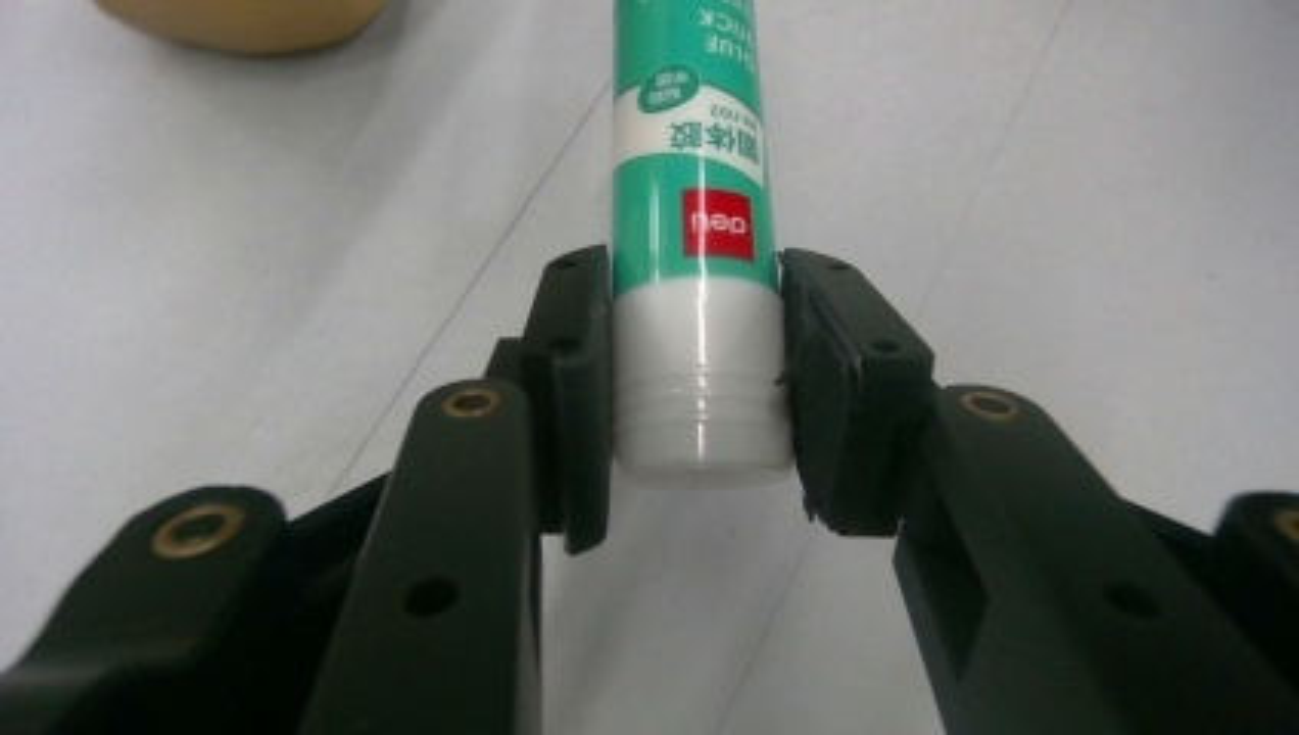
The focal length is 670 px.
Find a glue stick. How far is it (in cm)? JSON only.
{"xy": [700, 418], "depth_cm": 8.4}
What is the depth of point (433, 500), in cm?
6.0
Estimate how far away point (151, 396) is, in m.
0.135
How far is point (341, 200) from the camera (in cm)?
14.7
